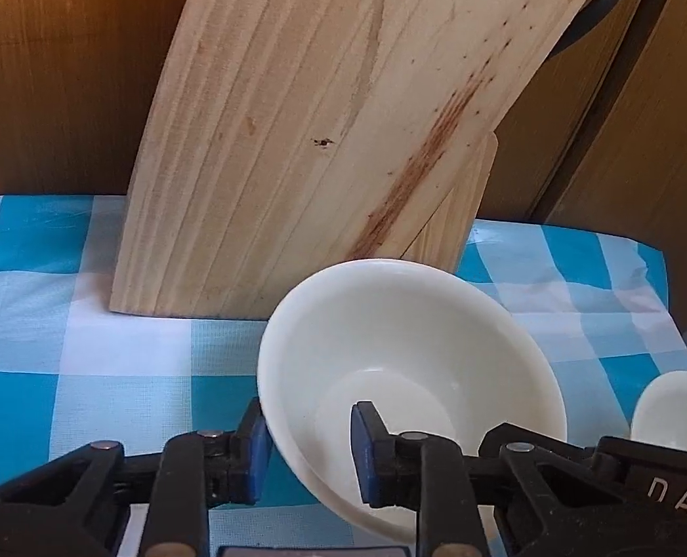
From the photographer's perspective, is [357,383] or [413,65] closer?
[413,65]

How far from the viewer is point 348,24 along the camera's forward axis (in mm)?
125

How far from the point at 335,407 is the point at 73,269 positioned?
0.457 feet

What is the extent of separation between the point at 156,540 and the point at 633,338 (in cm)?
30.7

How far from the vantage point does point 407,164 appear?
0.17m

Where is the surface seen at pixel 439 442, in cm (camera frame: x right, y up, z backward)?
(2.0, -3.4, -9.8)

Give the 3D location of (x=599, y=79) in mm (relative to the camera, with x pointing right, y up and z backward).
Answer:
(149, 115, -238)

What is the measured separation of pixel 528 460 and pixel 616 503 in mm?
22

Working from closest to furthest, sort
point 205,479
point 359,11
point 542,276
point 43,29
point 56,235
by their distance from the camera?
point 205,479
point 359,11
point 43,29
point 56,235
point 542,276

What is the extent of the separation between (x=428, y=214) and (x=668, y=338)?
23.3 centimetres

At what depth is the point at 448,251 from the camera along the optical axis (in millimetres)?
204

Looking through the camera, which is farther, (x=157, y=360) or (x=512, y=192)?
(x=512, y=192)

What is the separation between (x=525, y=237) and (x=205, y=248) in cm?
21.2

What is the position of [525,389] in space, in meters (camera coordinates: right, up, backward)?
(0.065, -0.039, -0.164)

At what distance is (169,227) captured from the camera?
0.548 feet

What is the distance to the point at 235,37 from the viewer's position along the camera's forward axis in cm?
12.2

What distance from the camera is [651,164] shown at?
288 millimetres

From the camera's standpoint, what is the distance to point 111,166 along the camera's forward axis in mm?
228

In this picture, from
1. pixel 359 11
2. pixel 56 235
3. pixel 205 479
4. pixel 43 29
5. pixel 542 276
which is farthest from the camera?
pixel 542 276

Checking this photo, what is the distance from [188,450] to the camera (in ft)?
0.29

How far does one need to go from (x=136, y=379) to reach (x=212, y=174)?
0.09 m

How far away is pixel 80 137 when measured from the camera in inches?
8.28
